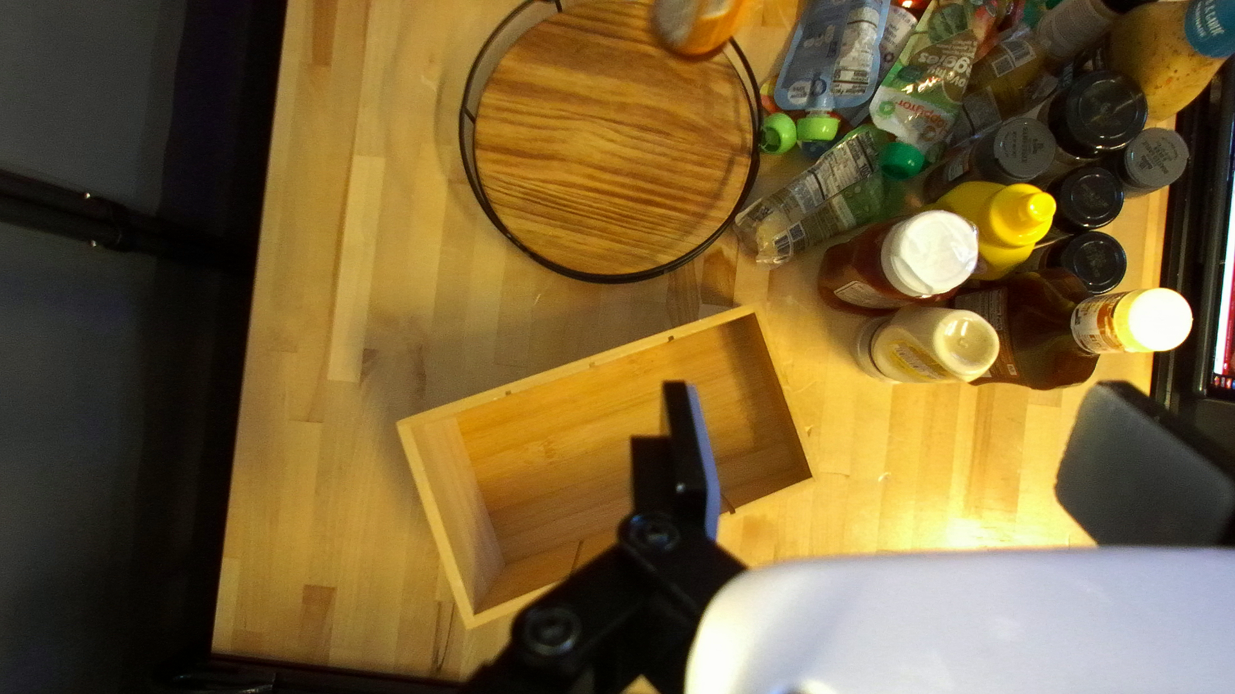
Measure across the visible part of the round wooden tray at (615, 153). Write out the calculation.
Real span ≈ 23.1 cm
Edges: (473, 141), (755, 141)
Apparent span = 755 − 473 = 282 px
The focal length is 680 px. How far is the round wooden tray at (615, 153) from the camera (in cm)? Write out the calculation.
Depth = focal length × real span ÷ apparent span = 680 × 23.1 ÷ 282 = 55.7 cm
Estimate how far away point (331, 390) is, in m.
0.58
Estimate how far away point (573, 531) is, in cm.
56.1
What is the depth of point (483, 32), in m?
0.58
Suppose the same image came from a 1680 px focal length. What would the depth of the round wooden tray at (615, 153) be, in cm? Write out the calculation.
Depth = focal length × real span ÷ apparent span = 1680 × 23.1 ÷ 282 = 137.6 cm
